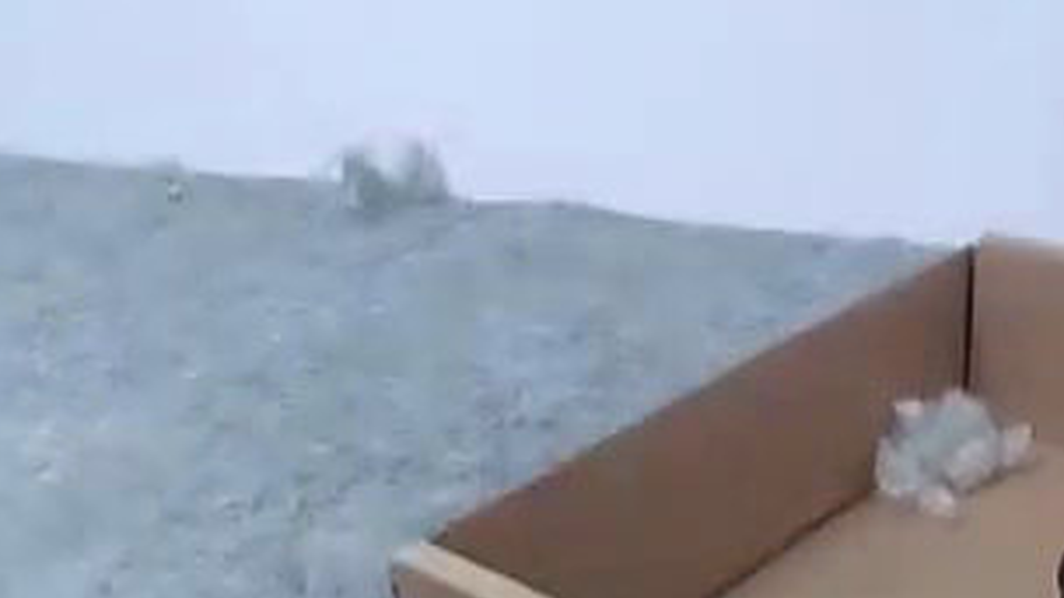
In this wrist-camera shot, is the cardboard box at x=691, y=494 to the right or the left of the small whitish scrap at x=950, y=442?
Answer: Left
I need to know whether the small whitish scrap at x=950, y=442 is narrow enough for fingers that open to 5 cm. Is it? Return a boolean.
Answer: True
